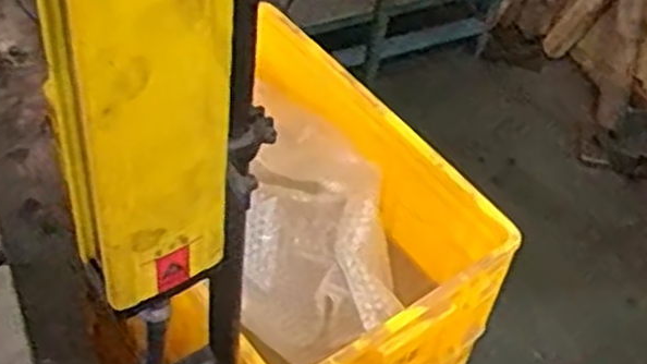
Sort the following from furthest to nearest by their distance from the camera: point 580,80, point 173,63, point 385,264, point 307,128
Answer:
point 580,80
point 307,128
point 385,264
point 173,63

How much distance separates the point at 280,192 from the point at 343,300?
0.531 feet

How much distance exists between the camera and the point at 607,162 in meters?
2.553

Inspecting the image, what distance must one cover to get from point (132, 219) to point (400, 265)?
63.4 centimetres

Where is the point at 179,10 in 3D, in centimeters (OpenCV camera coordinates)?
(-5.8, -6.9, 33.8)

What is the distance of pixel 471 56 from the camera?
275.1 centimetres

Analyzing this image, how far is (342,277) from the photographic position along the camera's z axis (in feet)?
3.195

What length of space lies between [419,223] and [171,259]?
578mm

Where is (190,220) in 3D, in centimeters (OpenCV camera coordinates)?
(-7.1, 2.0, 45.0)

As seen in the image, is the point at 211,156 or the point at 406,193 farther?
the point at 406,193

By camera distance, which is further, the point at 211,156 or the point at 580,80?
the point at 580,80

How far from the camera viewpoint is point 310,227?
1058 mm

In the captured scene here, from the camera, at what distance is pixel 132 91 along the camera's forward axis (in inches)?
14.18

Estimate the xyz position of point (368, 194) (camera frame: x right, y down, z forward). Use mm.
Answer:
(55, 15, 1034)

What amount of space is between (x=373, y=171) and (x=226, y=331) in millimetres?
375

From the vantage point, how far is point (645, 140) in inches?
101.99

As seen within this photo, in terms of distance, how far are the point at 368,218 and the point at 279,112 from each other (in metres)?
0.187

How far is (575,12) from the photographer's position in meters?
2.766

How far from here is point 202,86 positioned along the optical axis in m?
0.379

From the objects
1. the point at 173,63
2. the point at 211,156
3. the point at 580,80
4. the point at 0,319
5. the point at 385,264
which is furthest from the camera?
the point at 580,80

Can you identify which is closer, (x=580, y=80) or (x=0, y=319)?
(x=0, y=319)

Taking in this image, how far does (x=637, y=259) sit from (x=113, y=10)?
2281 millimetres

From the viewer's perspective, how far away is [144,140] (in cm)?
39.0
